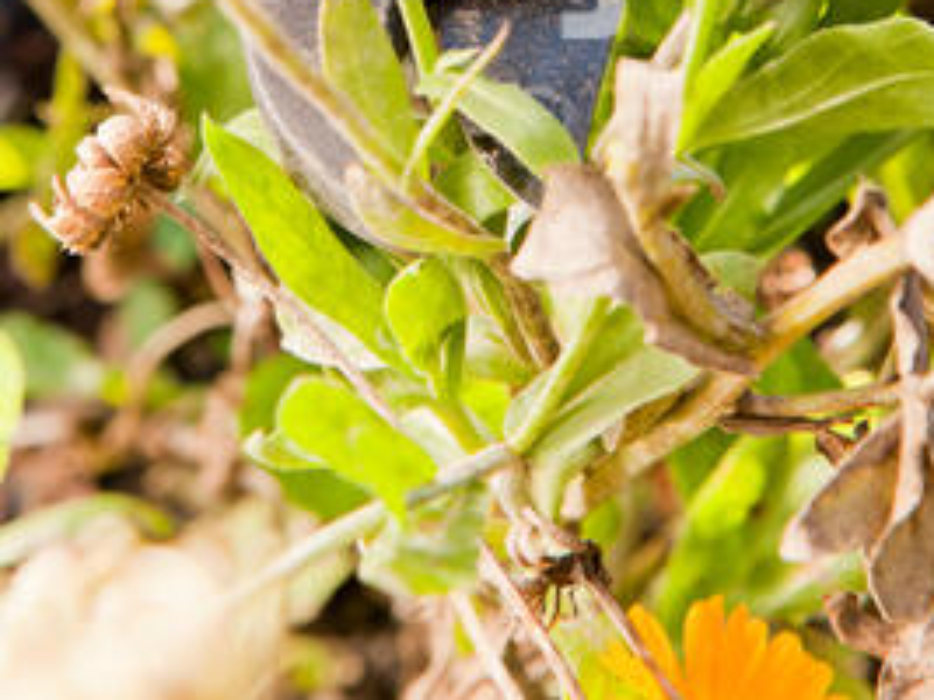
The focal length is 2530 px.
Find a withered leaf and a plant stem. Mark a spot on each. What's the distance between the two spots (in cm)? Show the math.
Withered leaf: pixel (662, 197), depth ~ 28.2 cm
Plant stem: pixel (732, 386), depth ~ 32.4 cm
Difference in the image plane ~ 3.0 cm
Depth difference = 32.4 - 28.2 = 4.2 cm
Distance = sqrt(difference in the image plane**2 + depth difference**2) = sqrt(3.0**2 + 4.2**2) = 5.2 cm
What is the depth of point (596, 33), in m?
0.33
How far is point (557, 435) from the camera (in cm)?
33.2
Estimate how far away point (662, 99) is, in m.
0.28
